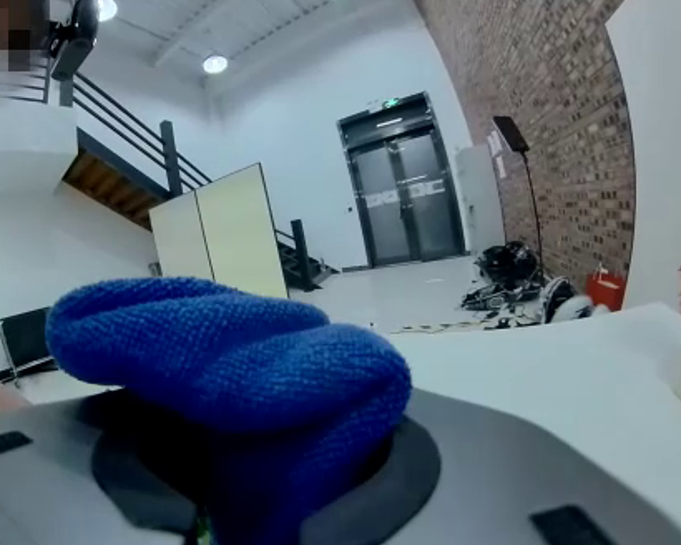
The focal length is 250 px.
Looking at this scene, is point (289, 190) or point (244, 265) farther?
point (289, 190)

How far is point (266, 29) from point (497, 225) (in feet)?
21.168

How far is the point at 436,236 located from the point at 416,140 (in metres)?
1.953

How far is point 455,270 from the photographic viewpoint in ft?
13.705

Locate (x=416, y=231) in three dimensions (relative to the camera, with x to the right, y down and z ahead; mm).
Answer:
(1569, -809, 5233)

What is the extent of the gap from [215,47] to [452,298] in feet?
23.631

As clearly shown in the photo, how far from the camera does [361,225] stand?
5.371m

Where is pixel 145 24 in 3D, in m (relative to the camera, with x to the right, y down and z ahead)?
(-3.596, -5.089, 2.589)

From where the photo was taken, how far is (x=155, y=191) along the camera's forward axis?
2949mm

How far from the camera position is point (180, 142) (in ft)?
14.534

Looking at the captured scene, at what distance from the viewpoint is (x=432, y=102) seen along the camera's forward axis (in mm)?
4351

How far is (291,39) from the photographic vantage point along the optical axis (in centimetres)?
447.9

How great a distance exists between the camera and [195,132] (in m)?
4.840

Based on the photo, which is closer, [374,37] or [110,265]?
[110,265]

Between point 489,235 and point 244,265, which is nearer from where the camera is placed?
point 244,265

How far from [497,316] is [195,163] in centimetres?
617.9

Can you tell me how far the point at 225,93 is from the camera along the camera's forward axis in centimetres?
530.0
